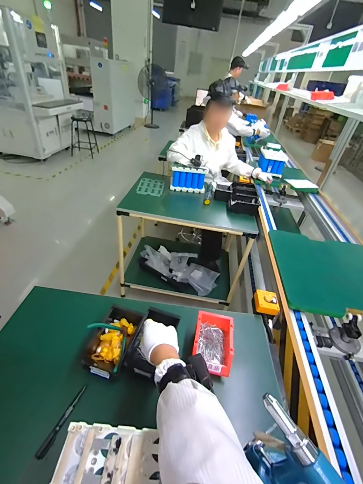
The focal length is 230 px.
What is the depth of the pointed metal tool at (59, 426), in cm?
52.3
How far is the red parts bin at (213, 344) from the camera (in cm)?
66.7
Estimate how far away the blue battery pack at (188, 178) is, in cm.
161.4
